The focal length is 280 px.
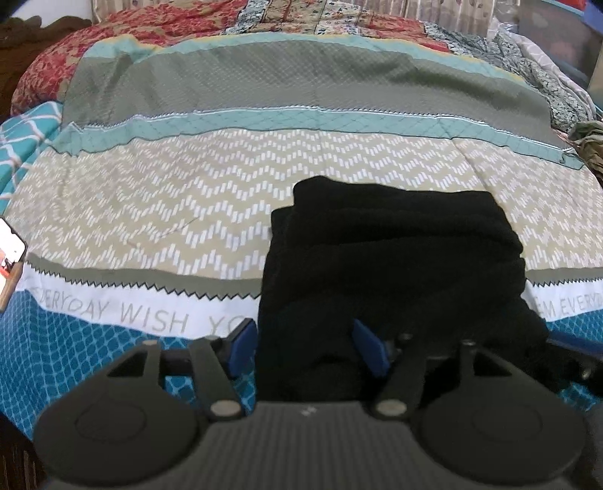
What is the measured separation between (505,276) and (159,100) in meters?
0.639

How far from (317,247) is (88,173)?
44.5 centimetres

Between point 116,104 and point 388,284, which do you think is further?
point 116,104

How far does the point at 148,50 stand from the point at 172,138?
17.38 inches

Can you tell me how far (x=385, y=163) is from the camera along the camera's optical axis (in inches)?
14.11

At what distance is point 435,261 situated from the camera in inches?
6.24

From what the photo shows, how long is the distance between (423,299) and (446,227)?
2.07 inches

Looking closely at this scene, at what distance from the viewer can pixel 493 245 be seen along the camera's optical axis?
16.8 cm

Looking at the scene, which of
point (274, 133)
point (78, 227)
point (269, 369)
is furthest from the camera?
point (274, 133)

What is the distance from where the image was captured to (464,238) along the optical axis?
0.166 meters

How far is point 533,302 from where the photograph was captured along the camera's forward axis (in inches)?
8.12

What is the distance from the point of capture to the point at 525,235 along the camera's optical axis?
0.258 metres

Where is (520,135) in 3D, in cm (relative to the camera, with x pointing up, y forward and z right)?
(27.8, 45.3, 48.0)

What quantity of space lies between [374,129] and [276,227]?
0.301m

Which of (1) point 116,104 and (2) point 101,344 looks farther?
(1) point 116,104

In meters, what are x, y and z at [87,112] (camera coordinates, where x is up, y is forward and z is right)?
(0.341, 0.434, -0.516)

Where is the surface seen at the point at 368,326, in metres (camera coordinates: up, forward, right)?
(-0.036, 0.144, 0.032)

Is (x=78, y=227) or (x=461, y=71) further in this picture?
(x=461, y=71)

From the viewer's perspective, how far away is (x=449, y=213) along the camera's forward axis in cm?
18.4

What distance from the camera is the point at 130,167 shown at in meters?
0.344

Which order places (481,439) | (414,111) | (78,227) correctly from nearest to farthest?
(481,439)
(78,227)
(414,111)

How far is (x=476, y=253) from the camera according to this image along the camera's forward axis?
0.162 meters

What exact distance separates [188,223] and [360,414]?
26.1cm
